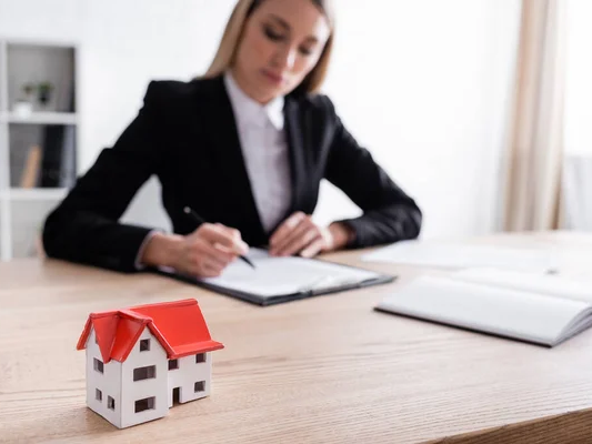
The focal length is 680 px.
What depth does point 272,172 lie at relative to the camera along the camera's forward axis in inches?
68.9

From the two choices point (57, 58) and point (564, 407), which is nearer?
point (564, 407)

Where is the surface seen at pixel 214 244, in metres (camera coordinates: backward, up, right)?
(-1.15, -0.04, -0.14)

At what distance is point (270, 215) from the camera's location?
1724 millimetres

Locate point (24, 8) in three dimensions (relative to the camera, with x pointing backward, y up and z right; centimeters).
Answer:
(-320, 99, -126)

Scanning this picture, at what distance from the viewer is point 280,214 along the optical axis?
5.71ft

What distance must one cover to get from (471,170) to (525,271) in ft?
8.94

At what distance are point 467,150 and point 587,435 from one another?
133 inches

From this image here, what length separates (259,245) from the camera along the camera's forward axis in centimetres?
161

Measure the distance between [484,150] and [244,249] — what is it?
2.97m

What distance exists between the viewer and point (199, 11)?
339cm

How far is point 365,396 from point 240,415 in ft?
0.39

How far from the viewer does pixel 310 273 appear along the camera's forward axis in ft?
3.71

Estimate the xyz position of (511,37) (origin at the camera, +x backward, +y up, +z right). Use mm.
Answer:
(-3625, 988, 1151)

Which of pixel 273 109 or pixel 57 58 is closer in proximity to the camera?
pixel 273 109

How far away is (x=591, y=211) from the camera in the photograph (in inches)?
116

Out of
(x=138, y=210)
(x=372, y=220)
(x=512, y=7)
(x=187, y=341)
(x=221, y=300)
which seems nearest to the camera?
(x=187, y=341)

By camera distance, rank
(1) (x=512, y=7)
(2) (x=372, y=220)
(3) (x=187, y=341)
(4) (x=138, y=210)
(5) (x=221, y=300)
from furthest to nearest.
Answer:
(1) (x=512, y=7) → (4) (x=138, y=210) → (2) (x=372, y=220) → (5) (x=221, y=300) → (3) (x=187, y=341)

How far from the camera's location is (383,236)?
1.53 m

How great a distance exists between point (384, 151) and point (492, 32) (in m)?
0.92

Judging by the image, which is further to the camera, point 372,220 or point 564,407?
point 372,220

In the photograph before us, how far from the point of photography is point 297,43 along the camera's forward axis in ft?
5.19

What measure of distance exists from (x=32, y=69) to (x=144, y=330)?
3.01 metres
